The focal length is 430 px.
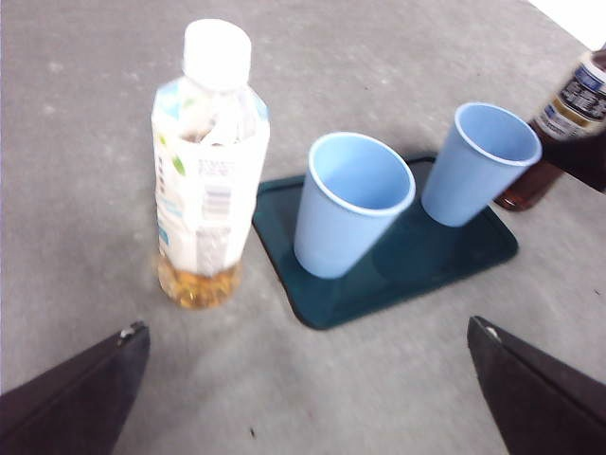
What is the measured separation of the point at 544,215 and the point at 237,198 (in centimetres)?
42.6

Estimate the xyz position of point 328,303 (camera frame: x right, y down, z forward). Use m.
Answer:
(0.016, 0.065, 0.371)

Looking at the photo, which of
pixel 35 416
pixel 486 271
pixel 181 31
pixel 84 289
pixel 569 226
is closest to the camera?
pixel 35 416

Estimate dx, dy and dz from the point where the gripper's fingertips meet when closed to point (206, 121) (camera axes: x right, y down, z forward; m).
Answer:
(-0.053, -0.083, 0.094)

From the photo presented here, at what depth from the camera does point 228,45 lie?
0.20 metres

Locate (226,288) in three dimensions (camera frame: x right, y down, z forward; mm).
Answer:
(-65, 48, 337)

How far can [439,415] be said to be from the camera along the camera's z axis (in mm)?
340

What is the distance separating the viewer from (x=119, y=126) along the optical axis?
44.0cm

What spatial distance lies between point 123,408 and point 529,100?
2.415 feet

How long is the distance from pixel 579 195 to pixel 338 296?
39.0cm

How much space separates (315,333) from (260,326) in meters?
0.05

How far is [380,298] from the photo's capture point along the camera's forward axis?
0.39 metres

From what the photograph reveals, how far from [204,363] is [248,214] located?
0.411ft

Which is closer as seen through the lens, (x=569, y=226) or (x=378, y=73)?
(x=569, y=226)

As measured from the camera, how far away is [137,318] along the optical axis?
0.33 m

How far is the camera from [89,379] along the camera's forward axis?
0.309 ft

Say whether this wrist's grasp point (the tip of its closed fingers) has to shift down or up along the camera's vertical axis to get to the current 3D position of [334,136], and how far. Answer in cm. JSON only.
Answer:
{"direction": "up", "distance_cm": 10.2}

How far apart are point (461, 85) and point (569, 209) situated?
0.25 meters

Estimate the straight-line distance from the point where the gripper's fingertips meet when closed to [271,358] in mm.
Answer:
225

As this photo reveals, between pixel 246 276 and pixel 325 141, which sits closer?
pixel 325 141

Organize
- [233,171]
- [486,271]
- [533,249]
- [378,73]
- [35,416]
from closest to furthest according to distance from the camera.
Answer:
[35,416]
[233,171]
[486,271]
[533,249]
[378,73]

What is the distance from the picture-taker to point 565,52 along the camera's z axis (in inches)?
32.78

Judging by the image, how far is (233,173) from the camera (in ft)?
0.75

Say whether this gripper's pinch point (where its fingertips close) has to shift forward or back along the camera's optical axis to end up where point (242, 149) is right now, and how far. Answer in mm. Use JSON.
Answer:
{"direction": "forward", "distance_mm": 98}

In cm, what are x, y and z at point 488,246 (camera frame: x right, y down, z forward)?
(19.1, 2.0, 46.1)

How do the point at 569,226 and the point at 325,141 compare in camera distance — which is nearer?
the point at 325,141

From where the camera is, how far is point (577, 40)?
89.6cm
